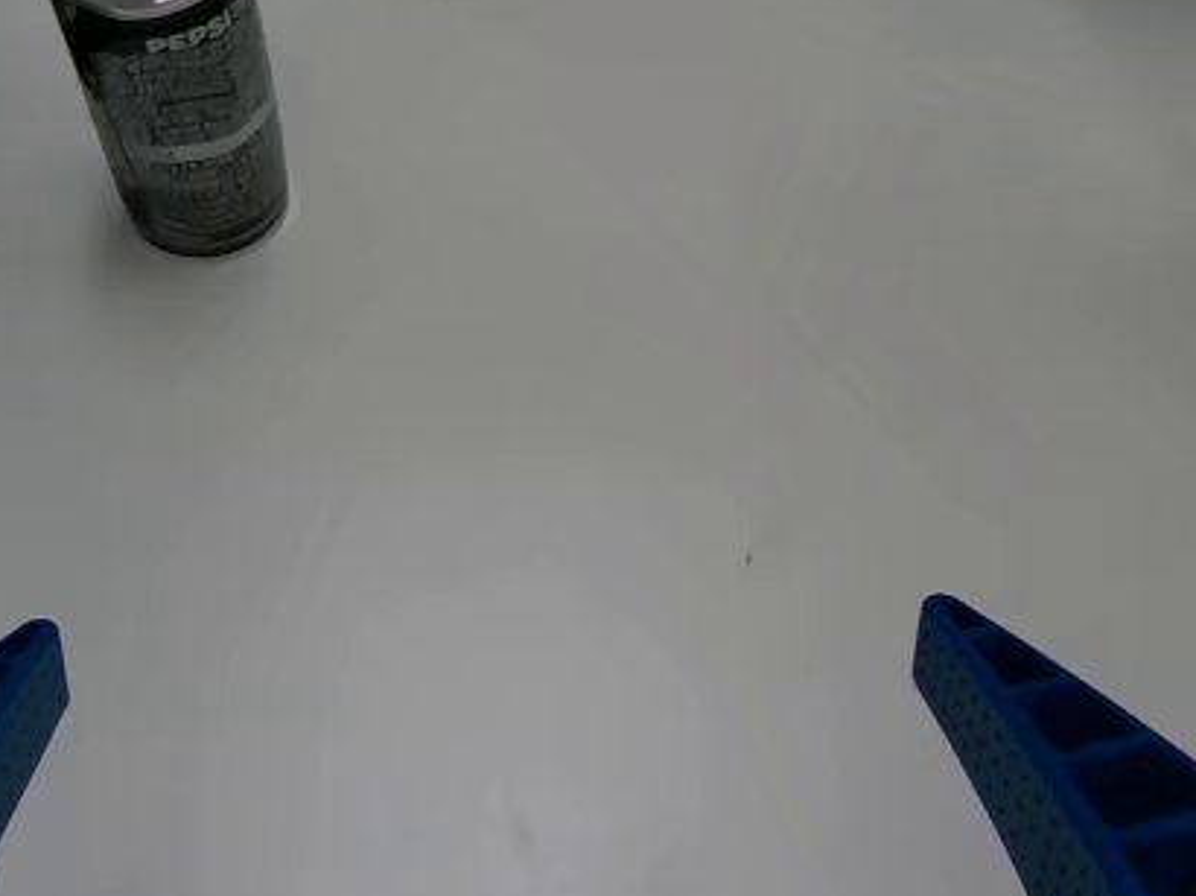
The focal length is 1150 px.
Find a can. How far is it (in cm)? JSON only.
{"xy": [161, 27], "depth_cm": 28.2}
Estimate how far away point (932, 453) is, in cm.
32.8
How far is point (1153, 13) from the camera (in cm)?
44.6
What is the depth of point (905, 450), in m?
0.328
